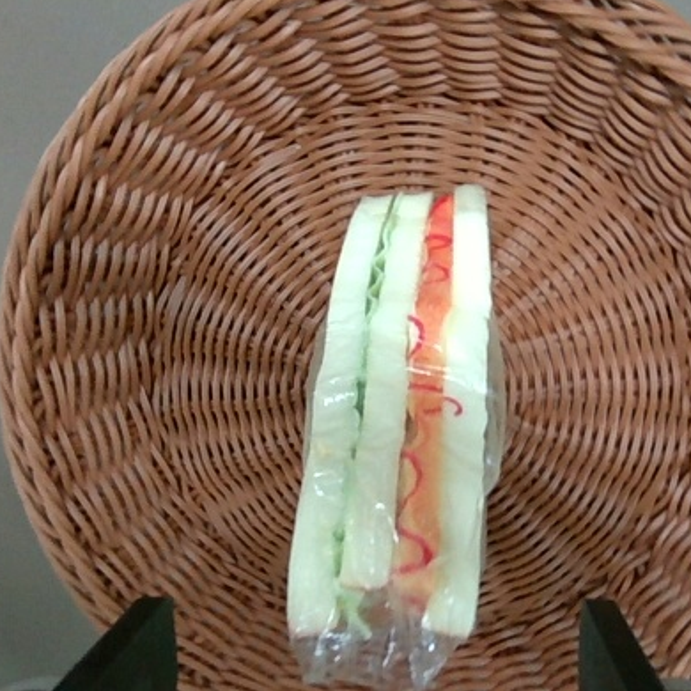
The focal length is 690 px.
Along the tool's pointing axis, how far past the tip is the reddish-brown wicker basket near (674, 296)?
1: 53 millimetres
2: 76 millimetres
3: 109 millimetres
Answer: 3: 109 millimetres
Need the left-right offset of the reddish-brown wicker basket near (674, 296) wrt the fingertips.
1: right: 104 millimetres
2: left: 104 millimetres
Answer: 1: right: 104 millimetres
